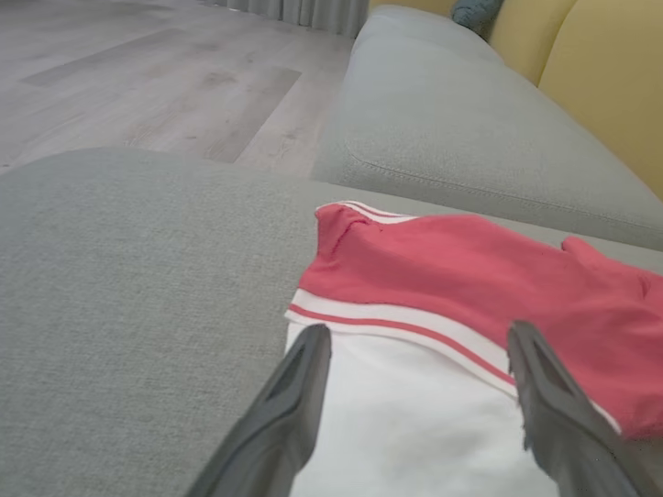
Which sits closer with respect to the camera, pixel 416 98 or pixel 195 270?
pixel 195 270

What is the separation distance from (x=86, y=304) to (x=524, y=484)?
0.224 metres

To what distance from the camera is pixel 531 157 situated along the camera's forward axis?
64.3cm

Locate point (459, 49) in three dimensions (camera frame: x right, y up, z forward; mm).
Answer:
(409, 632, 1439)

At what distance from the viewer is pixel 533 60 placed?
155.3cm

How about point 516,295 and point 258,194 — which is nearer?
point 516,295

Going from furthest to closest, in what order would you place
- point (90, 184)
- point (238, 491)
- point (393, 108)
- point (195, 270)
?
1. point (393, 108)
2. point (90, 184)
3. point (195, 270)
4. point (238, 491)

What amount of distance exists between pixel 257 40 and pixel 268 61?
1.553 ft

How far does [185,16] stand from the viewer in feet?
9.678

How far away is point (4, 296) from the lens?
0.818 feet

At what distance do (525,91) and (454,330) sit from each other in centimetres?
110.1

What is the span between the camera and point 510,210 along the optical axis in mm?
583

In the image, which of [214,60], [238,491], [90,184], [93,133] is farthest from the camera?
[214,60]

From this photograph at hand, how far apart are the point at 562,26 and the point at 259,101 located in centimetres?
110.0

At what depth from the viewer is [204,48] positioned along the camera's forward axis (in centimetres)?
240.2

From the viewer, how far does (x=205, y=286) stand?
26.6 centimetres

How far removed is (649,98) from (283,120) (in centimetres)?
118.0

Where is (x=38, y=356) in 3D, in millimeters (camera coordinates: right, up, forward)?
(-128, -48, 216)

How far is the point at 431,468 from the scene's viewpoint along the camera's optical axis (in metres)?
0.155

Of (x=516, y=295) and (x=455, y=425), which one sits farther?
(x=516, y=295)

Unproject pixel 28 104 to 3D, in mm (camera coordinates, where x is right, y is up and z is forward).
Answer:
(-833, 395, 1438)

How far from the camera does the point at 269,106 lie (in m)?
1.799

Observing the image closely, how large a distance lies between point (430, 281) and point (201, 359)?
0.375ft
